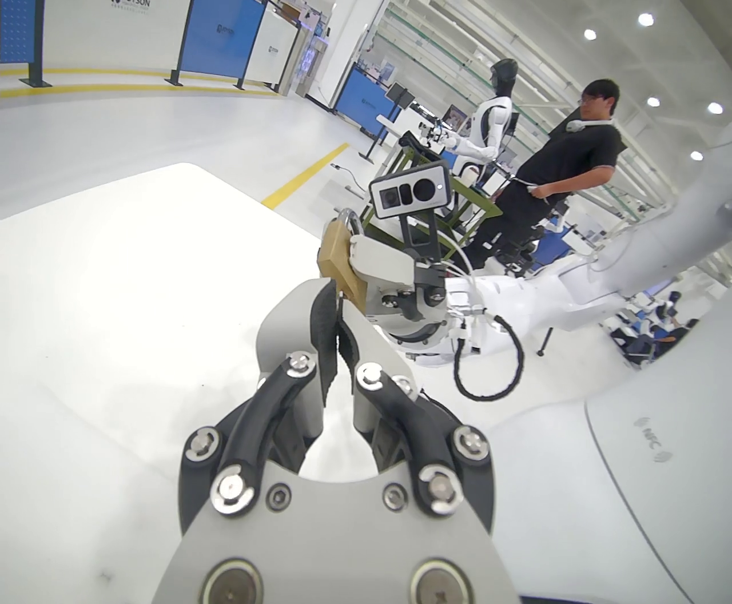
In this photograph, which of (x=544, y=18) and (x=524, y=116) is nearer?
(x=544, y=18)

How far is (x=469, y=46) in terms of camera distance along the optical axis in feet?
15.973

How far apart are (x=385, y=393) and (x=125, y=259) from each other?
427 mm

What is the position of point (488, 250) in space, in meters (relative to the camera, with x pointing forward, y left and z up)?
(2.039, -1.060, 0.409)

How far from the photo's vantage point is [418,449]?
0.067m

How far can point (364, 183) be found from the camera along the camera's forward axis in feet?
11.541

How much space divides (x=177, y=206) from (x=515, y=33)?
6570 mm

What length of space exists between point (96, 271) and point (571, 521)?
1.847 ft

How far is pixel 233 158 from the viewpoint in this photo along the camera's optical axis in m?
2.219

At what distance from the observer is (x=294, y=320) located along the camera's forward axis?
0.343 feet

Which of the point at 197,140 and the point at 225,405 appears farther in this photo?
the point at 197,140

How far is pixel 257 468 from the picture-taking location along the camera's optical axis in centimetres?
6.2

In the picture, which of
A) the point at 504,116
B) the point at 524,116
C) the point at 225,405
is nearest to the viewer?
the point at 225,405

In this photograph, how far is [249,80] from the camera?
13.108 ft

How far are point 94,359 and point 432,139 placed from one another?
2.678 meters

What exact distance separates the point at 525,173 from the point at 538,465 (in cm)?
204.7

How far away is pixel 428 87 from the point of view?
17.534 ft

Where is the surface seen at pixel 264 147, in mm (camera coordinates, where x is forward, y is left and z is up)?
(2706, 838, 1582)

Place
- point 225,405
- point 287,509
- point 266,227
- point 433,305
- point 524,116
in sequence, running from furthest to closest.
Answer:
point 524,116 > point 266,227 > point 225,405 > point 433,305 > point 287,509

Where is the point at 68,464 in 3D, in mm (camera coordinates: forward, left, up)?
(203, 229, -131)

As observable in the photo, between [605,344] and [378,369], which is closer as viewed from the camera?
[378,369]

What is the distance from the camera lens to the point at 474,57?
4908 millimetres

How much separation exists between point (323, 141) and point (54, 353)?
447.7 cm
